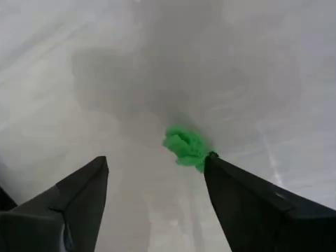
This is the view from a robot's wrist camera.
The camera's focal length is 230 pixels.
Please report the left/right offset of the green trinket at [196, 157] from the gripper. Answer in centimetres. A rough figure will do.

right by 2

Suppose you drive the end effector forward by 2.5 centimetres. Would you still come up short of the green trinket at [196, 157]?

No.

